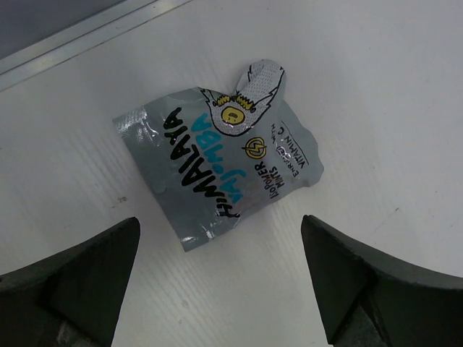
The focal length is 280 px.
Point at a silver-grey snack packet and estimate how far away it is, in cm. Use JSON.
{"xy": [217, 173], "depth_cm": 16.7}
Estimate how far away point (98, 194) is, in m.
0.17
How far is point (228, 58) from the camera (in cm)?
16.7
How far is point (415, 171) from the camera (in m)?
0.20
